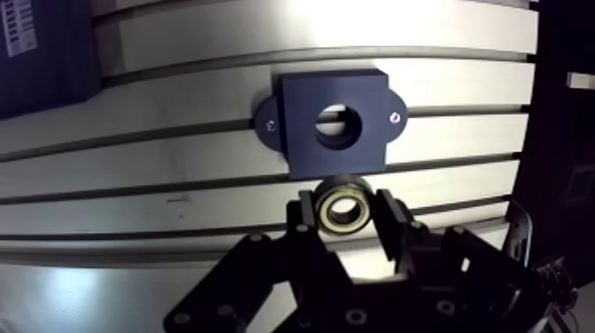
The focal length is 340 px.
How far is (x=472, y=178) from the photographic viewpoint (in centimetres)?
29.4

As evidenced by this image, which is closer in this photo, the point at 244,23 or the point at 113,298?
the point at 244,23

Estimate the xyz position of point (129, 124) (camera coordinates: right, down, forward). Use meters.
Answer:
(-0.126, -0.037, 0.254)

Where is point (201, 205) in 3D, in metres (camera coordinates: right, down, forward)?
(-0.073, 0.031, 0.292)

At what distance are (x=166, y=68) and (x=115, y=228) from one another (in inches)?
6.51

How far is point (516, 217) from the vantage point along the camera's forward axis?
319 millimetres

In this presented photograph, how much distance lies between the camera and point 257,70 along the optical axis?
242 mm

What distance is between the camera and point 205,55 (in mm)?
233

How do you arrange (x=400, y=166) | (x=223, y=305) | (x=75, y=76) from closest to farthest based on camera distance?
(x=223, y=305) < (x=75, y=76) < (x=400, y=166)

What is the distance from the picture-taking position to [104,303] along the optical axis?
0.334 m

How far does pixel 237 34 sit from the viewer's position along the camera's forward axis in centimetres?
22.8

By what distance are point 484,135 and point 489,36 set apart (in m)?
0.091

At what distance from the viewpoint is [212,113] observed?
25.5 cm

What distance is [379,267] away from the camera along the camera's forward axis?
1.062ft

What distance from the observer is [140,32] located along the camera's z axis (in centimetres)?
22.2

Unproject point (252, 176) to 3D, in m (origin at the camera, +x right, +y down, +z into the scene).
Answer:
(-0.027, 0.006, 0.291)

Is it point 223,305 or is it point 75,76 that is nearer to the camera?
point 223,305

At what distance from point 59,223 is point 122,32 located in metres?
0.210

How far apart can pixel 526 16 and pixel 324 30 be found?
0.189 metres

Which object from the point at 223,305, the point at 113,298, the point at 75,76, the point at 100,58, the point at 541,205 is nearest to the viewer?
the point at 223,305

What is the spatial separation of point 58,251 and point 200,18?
0.293m

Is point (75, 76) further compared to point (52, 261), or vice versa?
point (52, 261)

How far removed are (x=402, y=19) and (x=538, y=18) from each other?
0.167m
